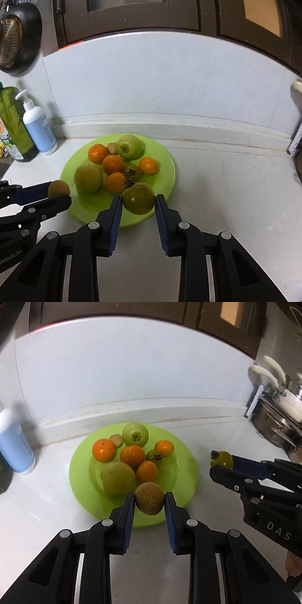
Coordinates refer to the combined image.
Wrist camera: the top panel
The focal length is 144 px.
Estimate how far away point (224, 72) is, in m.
0.217
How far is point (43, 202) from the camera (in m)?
0.107
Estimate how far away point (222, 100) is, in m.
0.264
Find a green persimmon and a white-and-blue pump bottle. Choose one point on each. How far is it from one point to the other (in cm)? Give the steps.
Green persimmon: pixel (138, 201), depth ~ 11.2 cm
White-and-blue pump bottle: pixel (39, 127), depth ~ 28.4 cm
Gap in the image plane ~ 26.7 cm
Depth gap = 28.4 - 11.2 = 17.2 cm
Straight-line distance = sqrt(gap in the image plane**2 + depth gap**2) = sqrt(26.7**2 + 17.2**2) = 31.8 cm
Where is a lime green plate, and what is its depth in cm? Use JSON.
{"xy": [166, 162], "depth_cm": 26.7}
